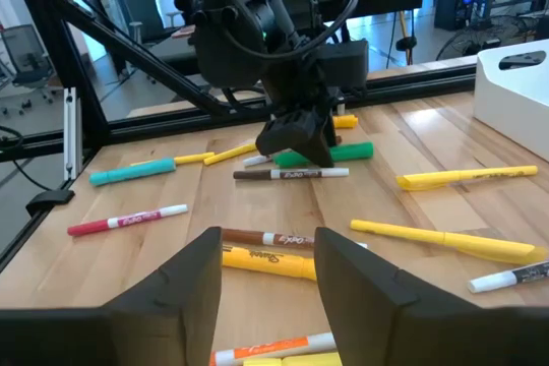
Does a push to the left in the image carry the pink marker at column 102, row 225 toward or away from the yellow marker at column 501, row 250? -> away from
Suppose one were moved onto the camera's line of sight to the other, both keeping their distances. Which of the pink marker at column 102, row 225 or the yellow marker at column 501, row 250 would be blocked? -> the pink marker
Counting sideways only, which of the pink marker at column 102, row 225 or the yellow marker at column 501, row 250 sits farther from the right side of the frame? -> the pink marker
